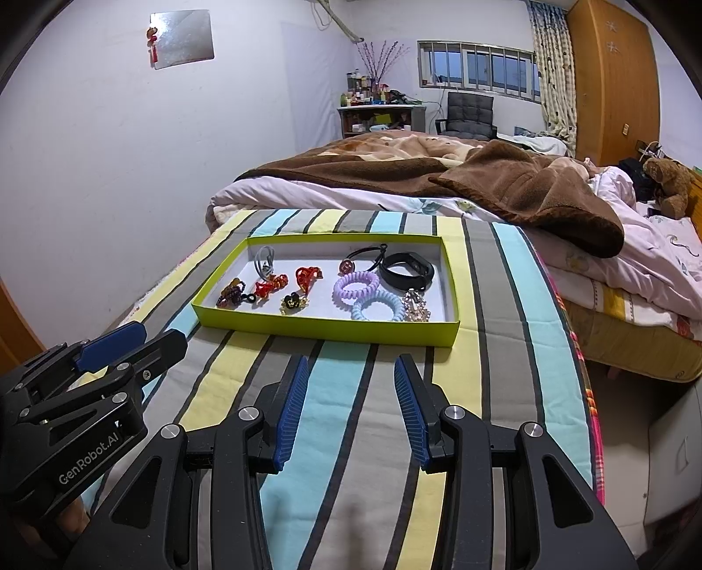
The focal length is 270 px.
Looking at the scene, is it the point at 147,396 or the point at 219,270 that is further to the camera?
the point at 219,270

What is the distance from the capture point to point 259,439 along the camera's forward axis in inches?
2.77

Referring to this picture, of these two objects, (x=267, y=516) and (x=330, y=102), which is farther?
(x=330, y=102)

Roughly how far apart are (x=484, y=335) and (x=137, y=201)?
1411 mm

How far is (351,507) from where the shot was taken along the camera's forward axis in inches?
5.40

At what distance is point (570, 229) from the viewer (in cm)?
40.3

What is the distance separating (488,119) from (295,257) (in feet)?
7.932

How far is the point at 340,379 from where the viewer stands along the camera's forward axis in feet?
0.726

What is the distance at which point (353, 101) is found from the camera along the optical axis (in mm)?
2096

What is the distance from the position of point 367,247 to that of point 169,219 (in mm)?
1264

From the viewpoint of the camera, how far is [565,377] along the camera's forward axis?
180mm

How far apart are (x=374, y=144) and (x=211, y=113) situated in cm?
93.6

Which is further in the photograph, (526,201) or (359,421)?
(526,201)

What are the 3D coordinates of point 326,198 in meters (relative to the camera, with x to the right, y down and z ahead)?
(-0.056, -0.242, 0.650)

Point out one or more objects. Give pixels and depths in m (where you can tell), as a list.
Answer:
- purple coil hair tie [355,285]
- blue coil tie [378,309]
- black band [405,270]
- lime-green tray [324,329]: 0.242 m

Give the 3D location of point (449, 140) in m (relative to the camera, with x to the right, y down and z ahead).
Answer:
(0.483, -0.740, 1.084)

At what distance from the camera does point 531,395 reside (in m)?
0.179

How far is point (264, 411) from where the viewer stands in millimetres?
79
